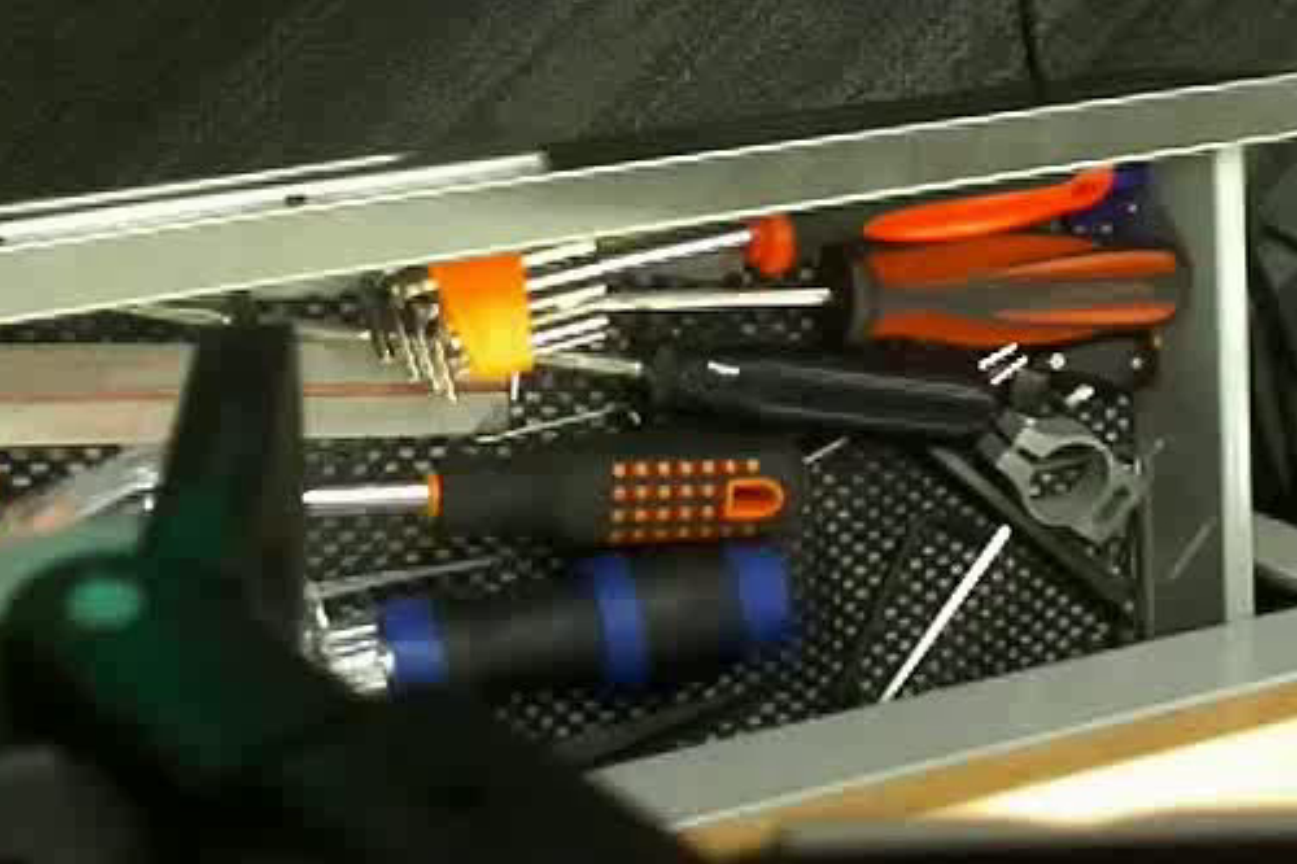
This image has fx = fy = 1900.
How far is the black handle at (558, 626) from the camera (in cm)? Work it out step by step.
Actual size ≈ 11.9 cm
Edge pixels: (386, 641), (792, 607)
Apparent size = √((792 − 386)² + (641 − 607)²) = 407 px
Depth = focal length × actual size ÷ apparent size = 1900 × 11.9 ÷ 407 = 55.6 cm
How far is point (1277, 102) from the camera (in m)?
0.572
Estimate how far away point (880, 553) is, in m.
0.581
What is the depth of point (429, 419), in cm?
53.6
